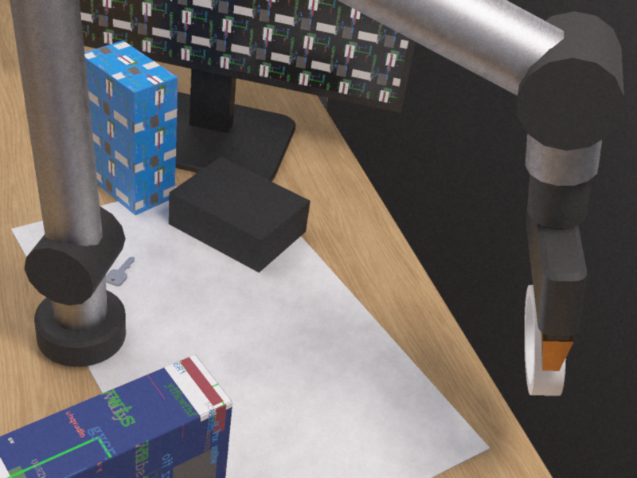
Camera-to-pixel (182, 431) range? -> around 65.8 centimetres
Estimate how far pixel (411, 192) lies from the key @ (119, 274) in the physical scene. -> around 90.7 centimetres
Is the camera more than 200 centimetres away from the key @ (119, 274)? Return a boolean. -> false
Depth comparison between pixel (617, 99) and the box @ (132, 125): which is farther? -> the box @ (132, 125)
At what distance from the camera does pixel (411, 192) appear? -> around 178.1 centimetres
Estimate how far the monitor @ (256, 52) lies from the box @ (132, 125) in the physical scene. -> around 21.0 centimetres
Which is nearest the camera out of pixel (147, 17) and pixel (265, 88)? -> pixel (147, 17)
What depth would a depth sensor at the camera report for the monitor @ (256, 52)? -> around 111.4 centimetres
